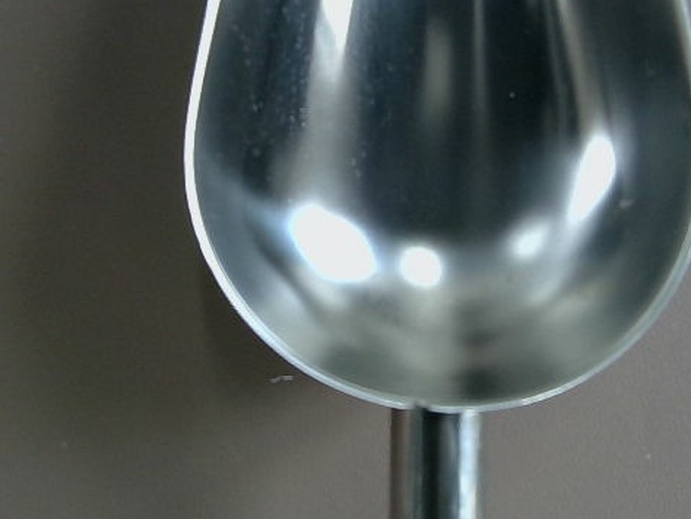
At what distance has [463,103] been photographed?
0.512ft

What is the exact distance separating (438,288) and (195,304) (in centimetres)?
6.3

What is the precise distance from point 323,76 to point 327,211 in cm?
3.0

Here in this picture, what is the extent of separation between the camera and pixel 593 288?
15.1 centimetres

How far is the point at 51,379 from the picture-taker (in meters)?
0.18

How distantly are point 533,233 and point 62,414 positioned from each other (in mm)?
128

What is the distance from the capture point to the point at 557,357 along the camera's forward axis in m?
0.15

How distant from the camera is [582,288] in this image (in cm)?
15.1

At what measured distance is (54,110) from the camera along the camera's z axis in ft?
0.55

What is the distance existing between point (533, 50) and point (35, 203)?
0.418 ft

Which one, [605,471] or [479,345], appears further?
[605,471]

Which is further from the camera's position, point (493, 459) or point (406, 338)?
point (493, 459)

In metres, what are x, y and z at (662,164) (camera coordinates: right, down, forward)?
(0.071, -0.021, 0.151)

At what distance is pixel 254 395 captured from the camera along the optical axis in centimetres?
17.7

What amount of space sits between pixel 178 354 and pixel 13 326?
0.140 feet

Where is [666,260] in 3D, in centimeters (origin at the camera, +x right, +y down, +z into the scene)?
(7.1, 0.0, 14.9)

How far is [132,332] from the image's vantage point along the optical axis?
0.571 feet

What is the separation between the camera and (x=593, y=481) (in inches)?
7.07

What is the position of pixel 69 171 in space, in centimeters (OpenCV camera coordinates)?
(-6.9, -2.2, 16.8)

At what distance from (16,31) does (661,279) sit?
0.533ft

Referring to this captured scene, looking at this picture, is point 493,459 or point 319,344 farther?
point 493,459
